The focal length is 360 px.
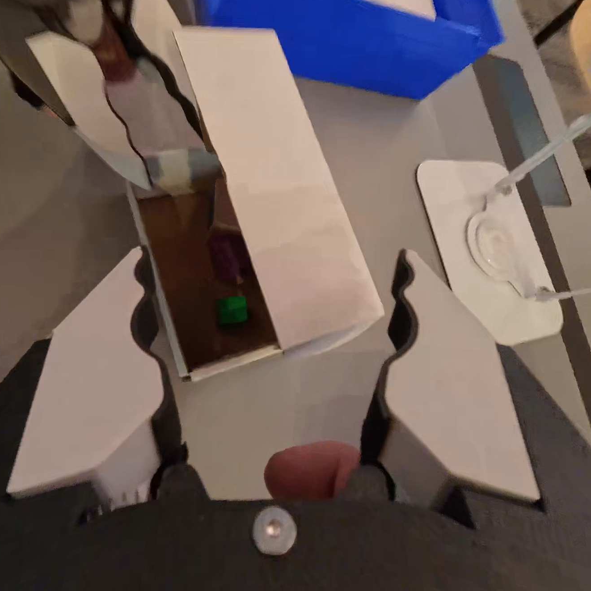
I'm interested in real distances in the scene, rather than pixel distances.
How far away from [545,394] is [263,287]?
96 mm

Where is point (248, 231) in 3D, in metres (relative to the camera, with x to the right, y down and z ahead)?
(-0.021, -0.027, 0.149)

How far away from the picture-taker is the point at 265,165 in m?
0.158

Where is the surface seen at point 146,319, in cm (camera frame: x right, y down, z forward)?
(-4.2, 0.6, 9.8)

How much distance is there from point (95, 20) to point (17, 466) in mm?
240

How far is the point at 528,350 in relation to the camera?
0.429 metres

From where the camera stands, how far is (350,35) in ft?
1.094

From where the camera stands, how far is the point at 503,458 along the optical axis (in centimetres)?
6.7

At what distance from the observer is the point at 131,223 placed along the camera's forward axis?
271mm

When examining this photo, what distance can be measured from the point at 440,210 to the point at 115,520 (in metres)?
0.435

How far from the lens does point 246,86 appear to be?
0.535ft

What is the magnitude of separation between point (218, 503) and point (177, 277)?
24.1 centimetres

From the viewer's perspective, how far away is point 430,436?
6.9 cm

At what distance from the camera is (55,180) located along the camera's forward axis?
0.835 feet

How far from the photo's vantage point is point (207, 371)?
9.09 inches

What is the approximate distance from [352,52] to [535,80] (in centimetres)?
41.7

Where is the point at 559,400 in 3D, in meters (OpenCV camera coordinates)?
(0.294, 0.116, 0.431)
